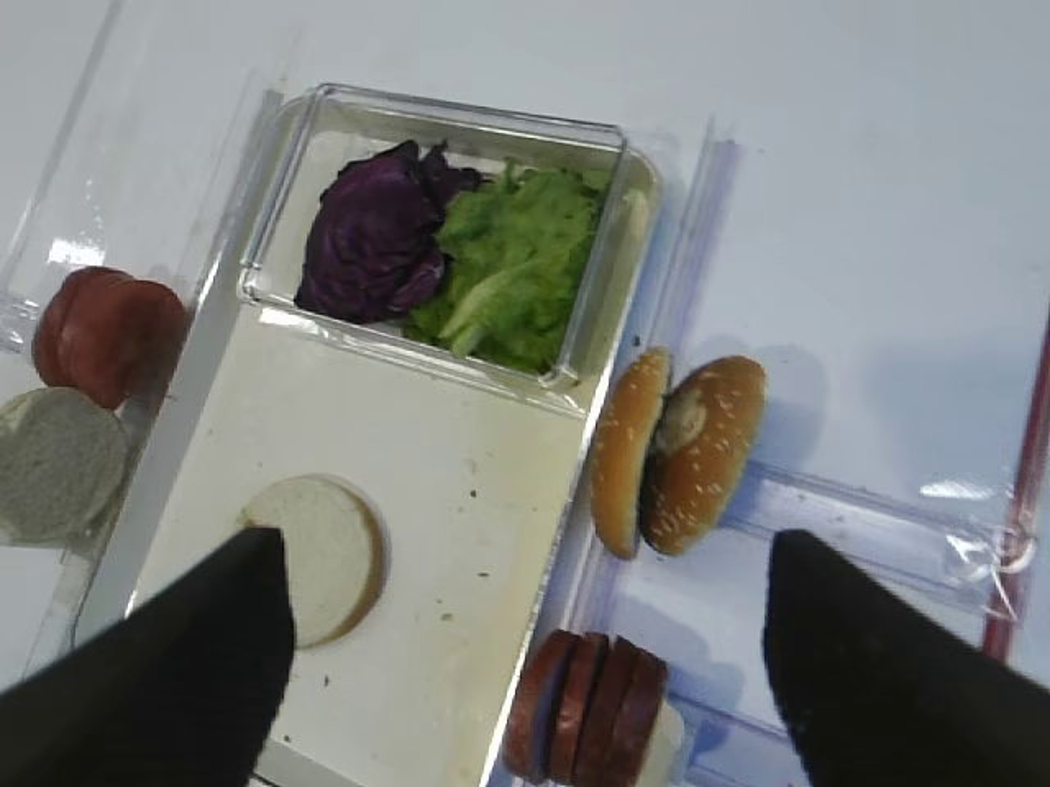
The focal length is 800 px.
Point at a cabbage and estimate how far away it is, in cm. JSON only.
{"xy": [373, 263], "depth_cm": 43.3}
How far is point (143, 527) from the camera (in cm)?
47.7
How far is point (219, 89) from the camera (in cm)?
55.6
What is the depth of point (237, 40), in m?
0.563
